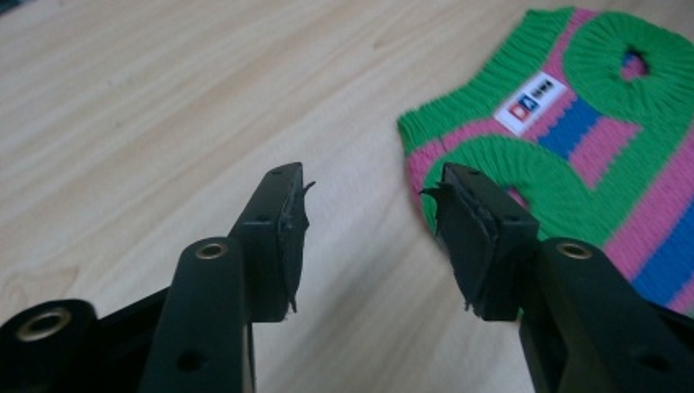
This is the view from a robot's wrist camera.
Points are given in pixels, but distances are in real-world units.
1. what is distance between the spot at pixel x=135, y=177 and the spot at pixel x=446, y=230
Approx. 14.2 centimetres.
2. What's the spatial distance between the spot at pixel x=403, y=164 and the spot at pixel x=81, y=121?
Approx. 16.2 centimetres.
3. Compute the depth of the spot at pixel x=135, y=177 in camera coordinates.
Approx. 16.2 centimetres.
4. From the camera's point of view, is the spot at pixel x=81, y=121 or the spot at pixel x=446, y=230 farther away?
The spot at pixel x=81, y=121.
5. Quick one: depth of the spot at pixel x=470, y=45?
Approx. 19.3 centimetres.
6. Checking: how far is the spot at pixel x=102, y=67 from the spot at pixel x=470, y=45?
Approx. 20.3 centimetres.
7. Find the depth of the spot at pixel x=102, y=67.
Approx. 19.4 centimetres.
